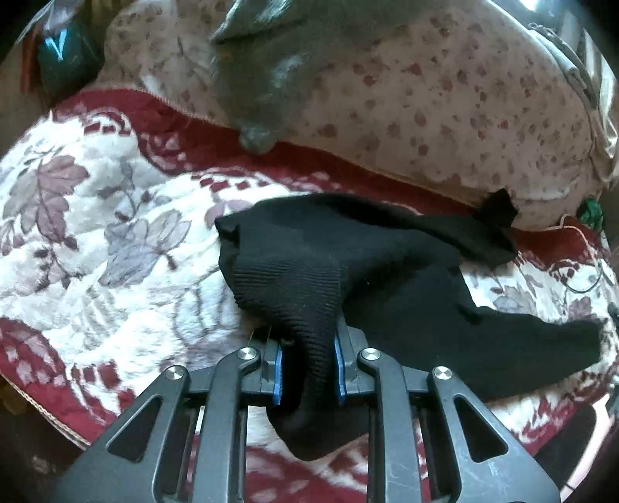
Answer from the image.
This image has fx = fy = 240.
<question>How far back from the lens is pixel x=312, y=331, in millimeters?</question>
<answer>88 millimeters</answer>
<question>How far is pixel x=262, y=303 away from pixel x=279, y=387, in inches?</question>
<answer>1.5 inches</answer>
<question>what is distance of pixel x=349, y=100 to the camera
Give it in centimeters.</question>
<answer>34.8 centimeters</answer>
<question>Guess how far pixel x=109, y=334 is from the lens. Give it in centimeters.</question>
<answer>15.8 centimeters</answer>
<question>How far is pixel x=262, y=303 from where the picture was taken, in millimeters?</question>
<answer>97 millimeters</answer>
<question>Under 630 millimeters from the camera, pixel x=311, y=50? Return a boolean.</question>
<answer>True</answer>
